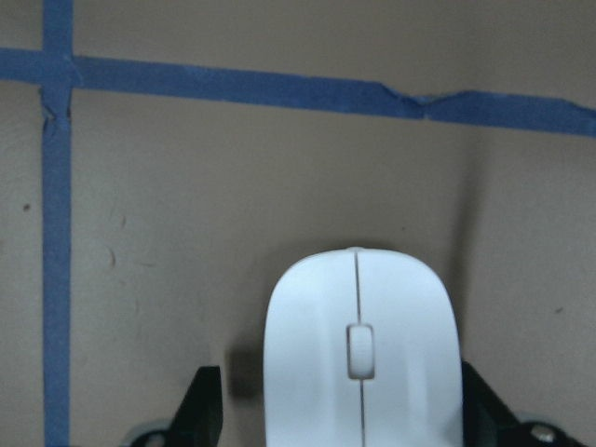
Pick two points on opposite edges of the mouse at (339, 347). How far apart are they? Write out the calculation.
Physical size ≈ 5.6 cm
Edges: (264, 347), (458, 347)
Size in the image = 458 − 264 = 194 px
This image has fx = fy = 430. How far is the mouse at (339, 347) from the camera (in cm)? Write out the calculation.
Depth = focal length × physical size / size in the image = 430 × 5.6 / 194 = 12.4 cm
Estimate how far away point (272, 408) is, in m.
0.13
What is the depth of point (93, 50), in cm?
13.7
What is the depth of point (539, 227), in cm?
13.5
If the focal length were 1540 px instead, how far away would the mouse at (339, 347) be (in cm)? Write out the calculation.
Depth = focal length × physical size / size in the image = 1540 × 5.6 / 194 = 44.5 cm
